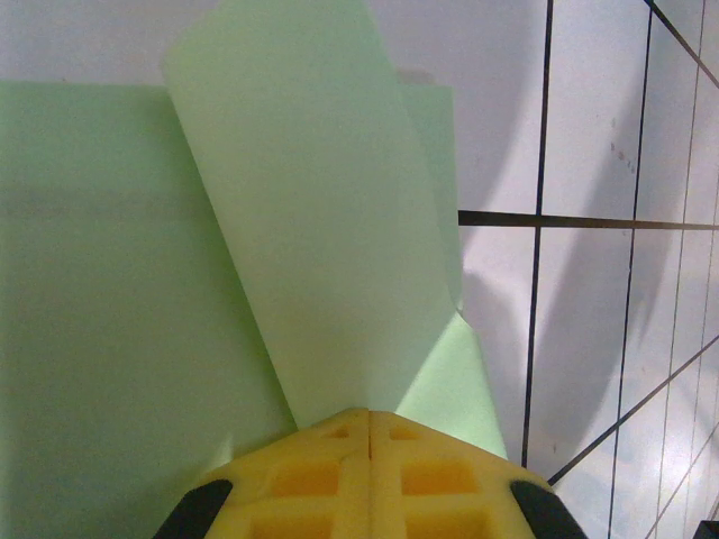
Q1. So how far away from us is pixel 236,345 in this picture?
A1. About 0.075 metres.

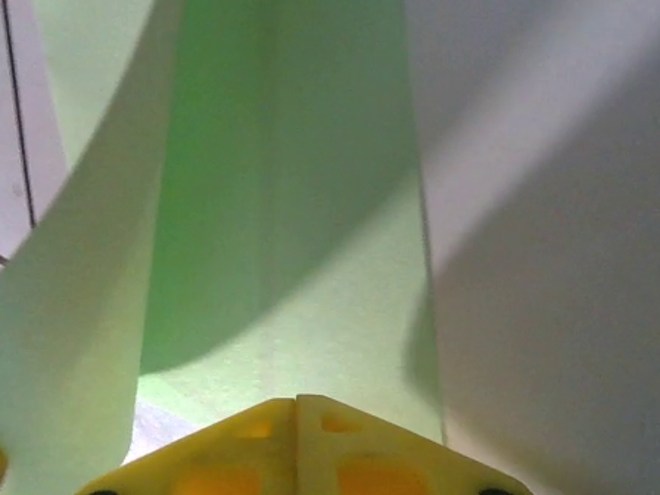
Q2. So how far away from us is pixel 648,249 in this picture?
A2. About 0.064 metres.

